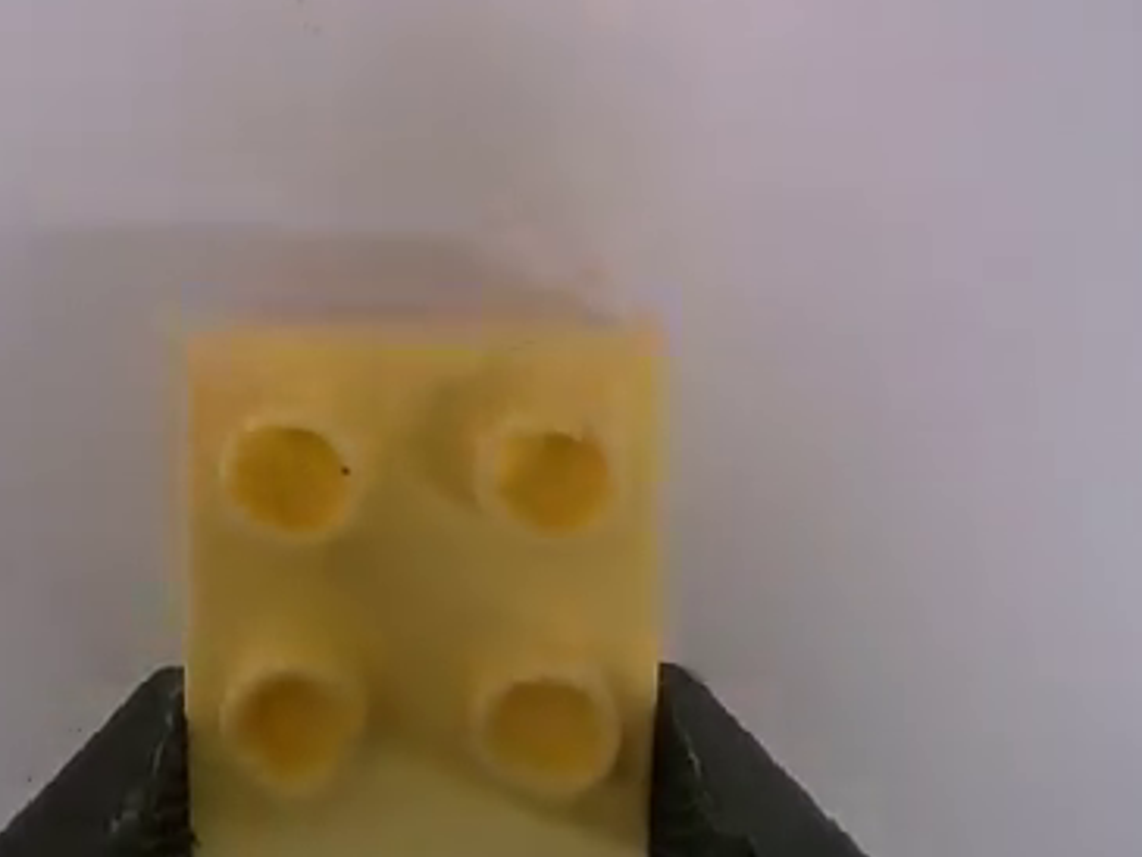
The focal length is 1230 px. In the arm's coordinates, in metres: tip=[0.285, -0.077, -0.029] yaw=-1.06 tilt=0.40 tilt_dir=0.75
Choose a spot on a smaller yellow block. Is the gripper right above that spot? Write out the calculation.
Smaller yellow block: at (420, 611)
Where the gripper would land: (415, 736)
Offset right in the picture ≈ 0.002 m
Offset up in the picture ≈ 0.015 m
Picture right, in the arm's axes = (cos(yaw), sin(yaw)) = (cos(-1.06), sin(-1.06)) = (0.489, -0.872)
Picture up, in the arm's axes = (-sin(yaw), cos(yaw)) = (0.872, 0.489)
Move = offset right * picture right + offset up * picture up = 0.002 * (0.489, -0.872) + 0.015 * (0.872, 0.489) = (0.014, 0.006) m
Target = tip + move = (0.285, -0.077) + (0.014, 0.006) = (0.299, -0.071) m
Length of the move = sqrt(0.014^2 + 0.006^2) = 0.015 m
Lined up (within 0.02 m)? 0.015 < 0.02, so yes
